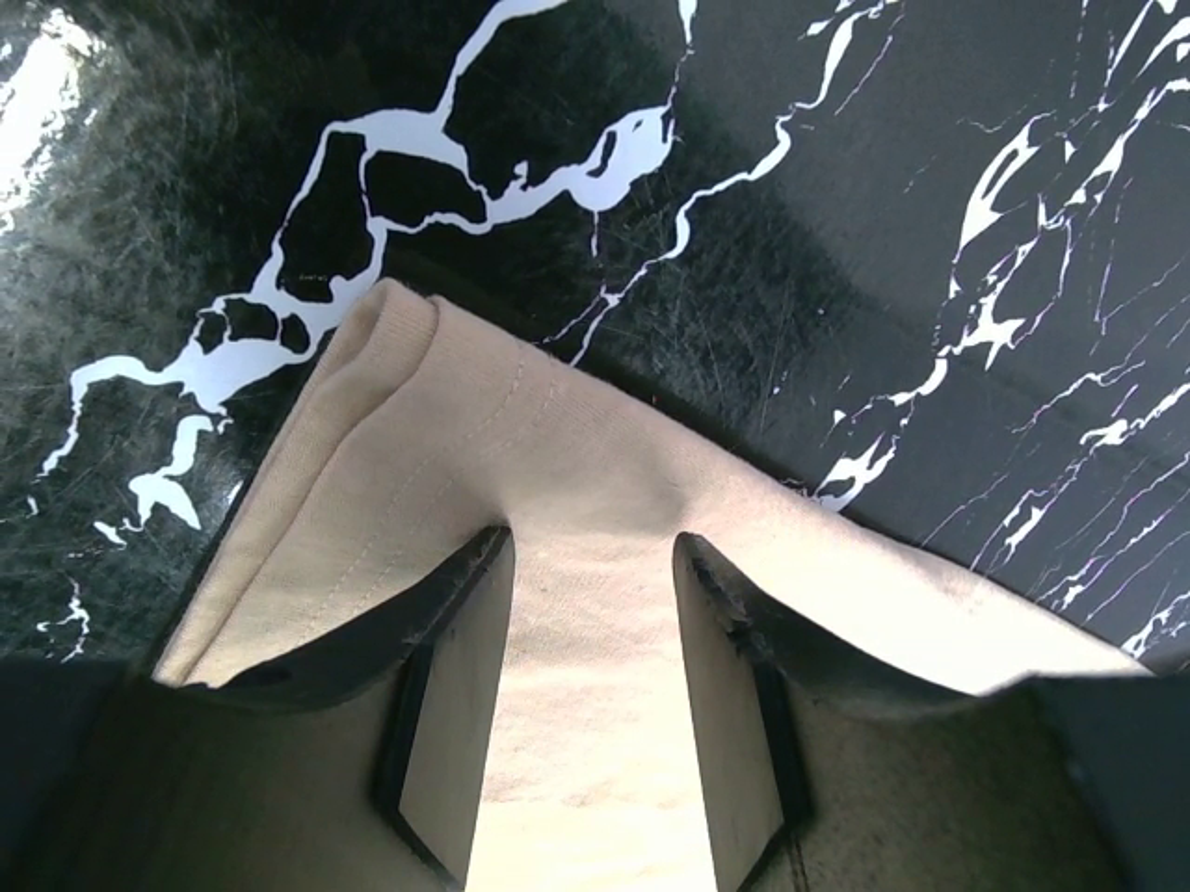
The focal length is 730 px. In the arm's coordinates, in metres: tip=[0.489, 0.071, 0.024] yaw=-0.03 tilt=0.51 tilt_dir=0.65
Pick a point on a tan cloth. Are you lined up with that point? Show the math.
Tan cloth: at (436, 428)
Where the gripper would land: (579, 532)
Offset right in the image ≈ -0.028 m
Offset up in the image ≈ 0.031 m
Image right, in the arm's axes = (cos(yaw), sin(yaw)) = (cos(-0.03), sin(-0.03)) = (1.000, -0.030)
Image up, in the arm's axes = (-sin(yaw), cos(yaw)) = (0.030, 1.000)
Move = offset right × image right + offset up × image up = -0.028 × (1.000, -0.030) + 0.031 × (0.030, 1.000) = (-0.027, 0.032) m
New position = tip + move = (0.489, 0.071) + (-0.027, 0.032) = (0.462, 0.103) m
Length of the move = √((-0.027)² + 0.032²) = 0.042 m
Lined up (within 0.02 m)? 0.042 ≥ 0.02, so no
